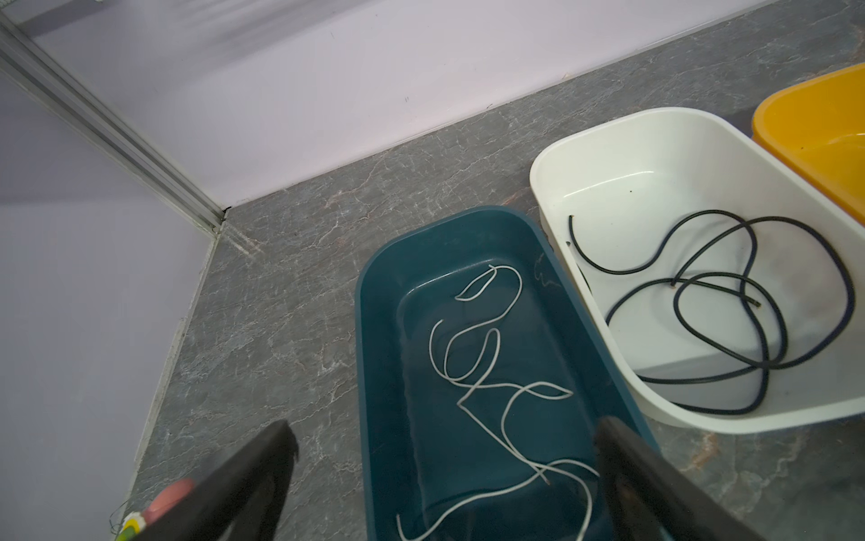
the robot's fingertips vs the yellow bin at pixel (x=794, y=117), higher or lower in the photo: lower
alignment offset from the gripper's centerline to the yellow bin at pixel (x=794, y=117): right by 31.5 cm and up by 7.8 cm
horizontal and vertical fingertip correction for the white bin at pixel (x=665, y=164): right by 23.1 cm and up by 3.7 cm
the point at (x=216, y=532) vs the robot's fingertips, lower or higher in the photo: lower
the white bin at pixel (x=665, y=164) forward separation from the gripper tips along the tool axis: 25.1 cm
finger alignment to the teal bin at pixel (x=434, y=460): left by 0.1 cm and down by 14.5 cm
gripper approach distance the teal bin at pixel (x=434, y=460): 8.7 cm
